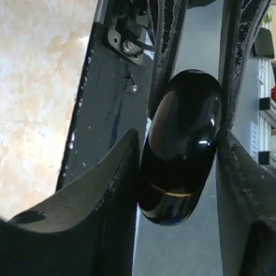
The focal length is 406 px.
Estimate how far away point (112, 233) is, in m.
0.07
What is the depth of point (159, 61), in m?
0.15
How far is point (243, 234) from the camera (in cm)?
7.7
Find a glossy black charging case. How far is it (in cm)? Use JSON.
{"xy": [184, 130], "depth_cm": 12.5}
